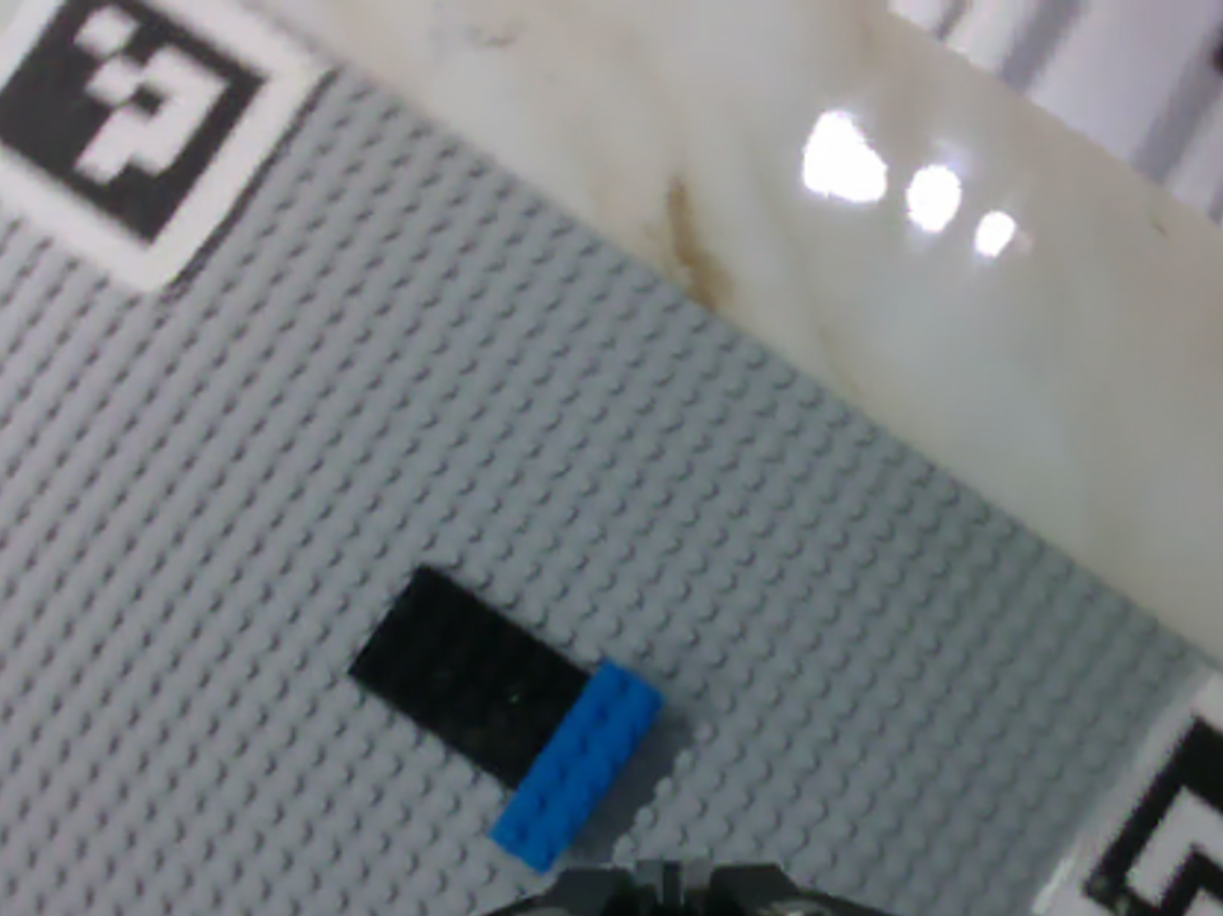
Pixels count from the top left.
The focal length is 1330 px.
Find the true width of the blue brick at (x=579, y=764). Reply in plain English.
Approximately 1.7 cm.
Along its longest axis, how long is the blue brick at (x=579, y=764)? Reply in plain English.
It comes to about 4.9 cm.
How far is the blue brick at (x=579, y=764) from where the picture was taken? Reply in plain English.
I'd say 30.5 cm.
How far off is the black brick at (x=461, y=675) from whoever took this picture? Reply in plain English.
Around 30.9 cm.
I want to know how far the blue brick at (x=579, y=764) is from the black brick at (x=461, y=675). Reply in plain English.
It comes to 3.4 cm.
